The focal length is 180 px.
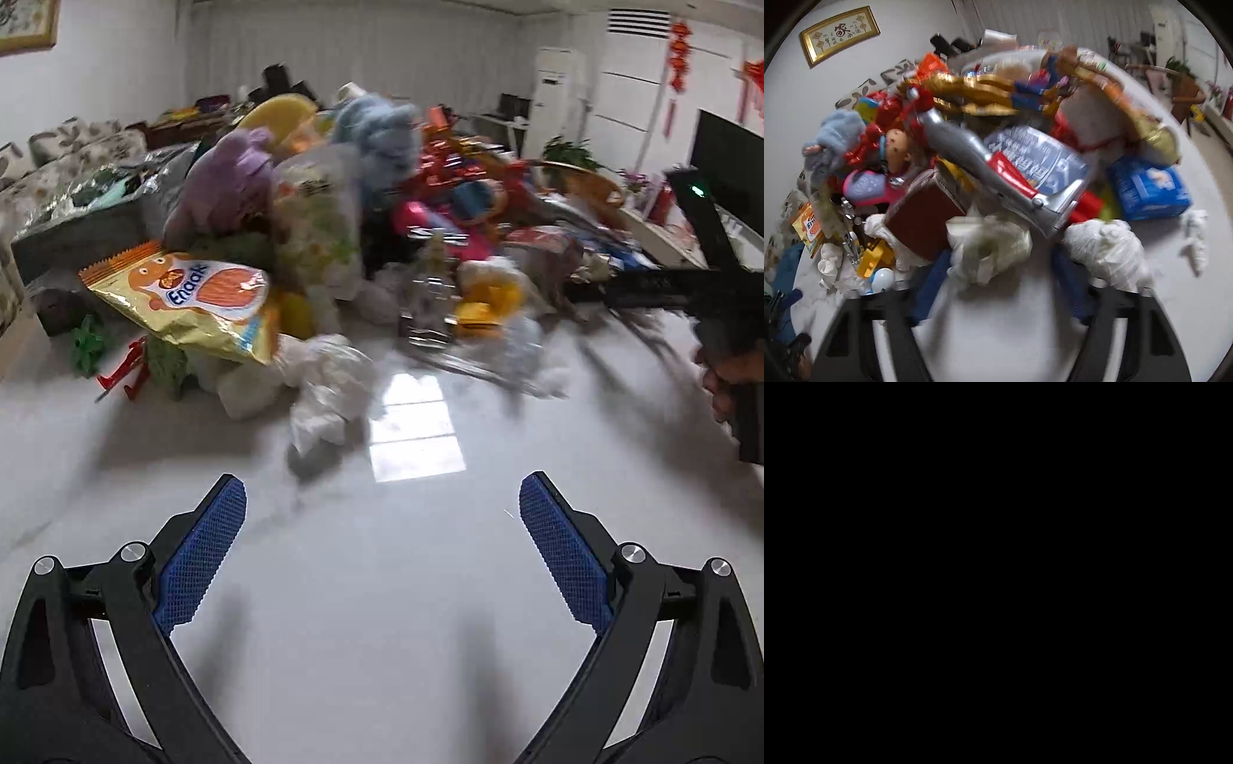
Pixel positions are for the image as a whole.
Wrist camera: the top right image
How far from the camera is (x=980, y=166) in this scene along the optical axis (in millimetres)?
93

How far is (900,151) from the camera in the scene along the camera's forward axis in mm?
120

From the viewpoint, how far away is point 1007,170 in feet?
0.299

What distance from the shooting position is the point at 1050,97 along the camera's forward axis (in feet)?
0.443

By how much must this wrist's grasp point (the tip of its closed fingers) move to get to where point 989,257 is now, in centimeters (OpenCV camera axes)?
(-0.7, -0.6, -3.1)

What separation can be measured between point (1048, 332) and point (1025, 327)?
16mm

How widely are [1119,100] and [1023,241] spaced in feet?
0.380

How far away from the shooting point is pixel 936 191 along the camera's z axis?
3.98 inches

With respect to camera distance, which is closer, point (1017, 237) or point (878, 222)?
point (1017, 237)

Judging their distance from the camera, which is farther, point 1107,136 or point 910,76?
point 910,76

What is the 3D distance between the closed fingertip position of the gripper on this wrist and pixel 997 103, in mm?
120

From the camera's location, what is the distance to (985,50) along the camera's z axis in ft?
1.299

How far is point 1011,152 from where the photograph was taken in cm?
11.8

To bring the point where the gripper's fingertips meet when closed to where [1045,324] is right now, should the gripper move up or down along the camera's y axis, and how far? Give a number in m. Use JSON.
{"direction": "down", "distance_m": 0.043}

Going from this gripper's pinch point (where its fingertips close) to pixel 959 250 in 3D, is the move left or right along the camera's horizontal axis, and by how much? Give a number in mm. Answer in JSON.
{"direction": "left", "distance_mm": 24}

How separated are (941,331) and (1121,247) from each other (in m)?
0.136

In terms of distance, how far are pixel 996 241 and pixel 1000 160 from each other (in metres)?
0.044

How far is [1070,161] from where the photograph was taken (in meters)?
0.107

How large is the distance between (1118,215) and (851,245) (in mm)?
239

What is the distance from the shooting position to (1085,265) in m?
0.089

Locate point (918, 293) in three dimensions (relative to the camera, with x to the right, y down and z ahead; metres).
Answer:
(-0.037, 0.040, 0.068)

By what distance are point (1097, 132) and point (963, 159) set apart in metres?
0.101

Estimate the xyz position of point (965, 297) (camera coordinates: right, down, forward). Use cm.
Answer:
(-2.6, 7.0, 12.1)

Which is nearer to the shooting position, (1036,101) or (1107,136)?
(1107,136)

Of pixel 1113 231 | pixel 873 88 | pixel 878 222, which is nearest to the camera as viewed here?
pixel 1113 231

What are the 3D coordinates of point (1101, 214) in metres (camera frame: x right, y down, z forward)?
(0.068, 0.007, 0.106)

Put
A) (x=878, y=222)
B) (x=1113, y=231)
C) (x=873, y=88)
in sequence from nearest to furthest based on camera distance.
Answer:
(x=1113, y=231)
(x=878, y=222)
(x=873, y=88)
